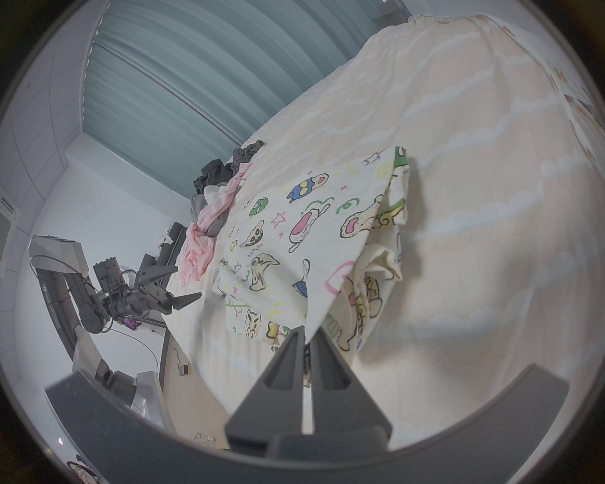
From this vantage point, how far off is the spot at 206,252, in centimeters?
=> 46.2 centimeters from the camera.
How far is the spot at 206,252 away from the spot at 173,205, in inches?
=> About 99.7 inches apart.
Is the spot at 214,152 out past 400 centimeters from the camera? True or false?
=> False.
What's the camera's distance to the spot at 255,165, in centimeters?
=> 57.9 centimeters, roughly.
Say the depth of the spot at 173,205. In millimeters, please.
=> 2163 millimeters or so.
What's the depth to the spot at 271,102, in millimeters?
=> 1109 millimeters from the camera.
